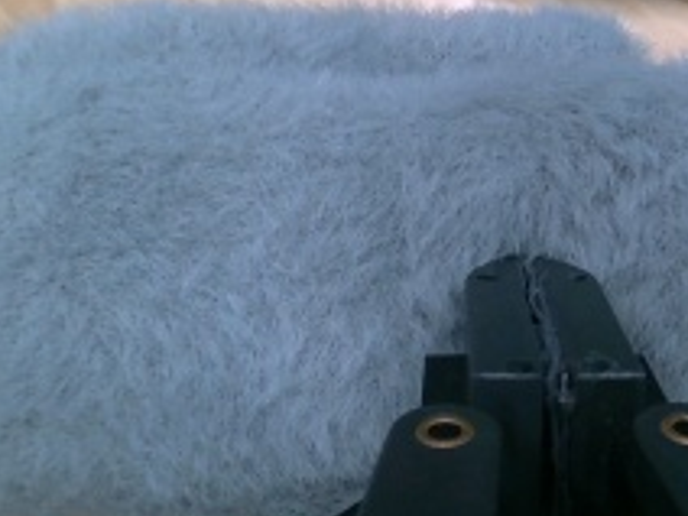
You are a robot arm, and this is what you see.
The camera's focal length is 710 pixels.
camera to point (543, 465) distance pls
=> around 7.5 centimetres
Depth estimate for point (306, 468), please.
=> around 9.6 centimetres
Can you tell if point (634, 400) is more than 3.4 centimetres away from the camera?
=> yes
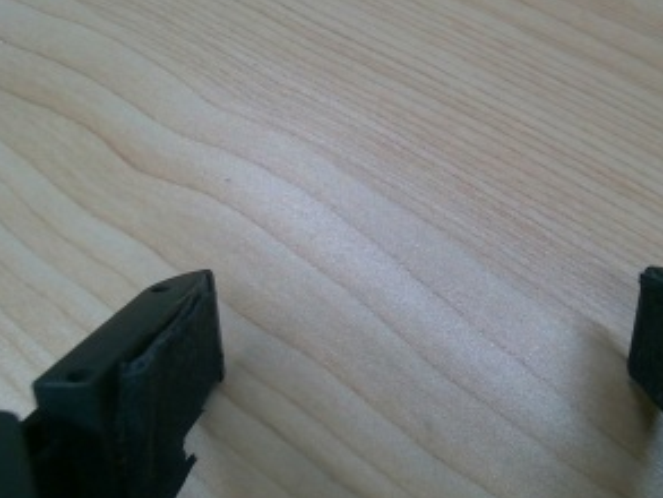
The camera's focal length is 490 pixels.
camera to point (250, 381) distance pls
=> around 10.1 centimetres
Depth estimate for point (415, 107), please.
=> around 13.5 centimetres
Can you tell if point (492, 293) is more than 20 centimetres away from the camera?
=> no
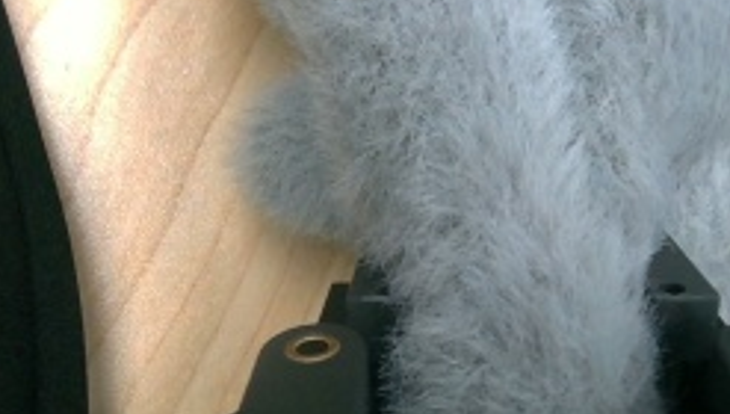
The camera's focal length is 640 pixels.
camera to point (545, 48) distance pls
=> around 8.8 centimetres
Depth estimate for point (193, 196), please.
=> around 11.9 centimetres
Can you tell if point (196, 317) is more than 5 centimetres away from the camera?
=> yes
